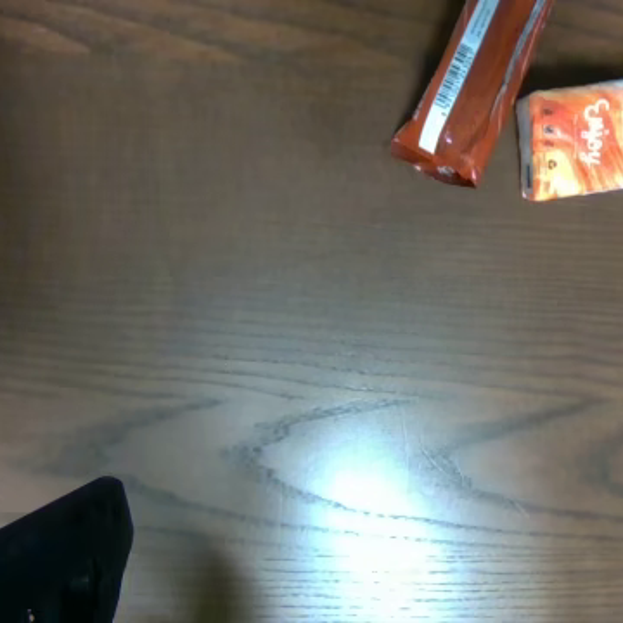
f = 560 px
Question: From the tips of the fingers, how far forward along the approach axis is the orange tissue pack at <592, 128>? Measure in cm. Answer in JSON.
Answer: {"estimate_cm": 21.9}

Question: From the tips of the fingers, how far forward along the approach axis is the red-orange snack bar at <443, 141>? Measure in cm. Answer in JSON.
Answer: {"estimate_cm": 22.2}

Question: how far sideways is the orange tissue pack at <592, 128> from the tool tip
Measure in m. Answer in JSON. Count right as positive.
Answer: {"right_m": 0.097}

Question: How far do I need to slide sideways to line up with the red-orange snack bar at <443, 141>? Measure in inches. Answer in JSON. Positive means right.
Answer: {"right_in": 1.0}

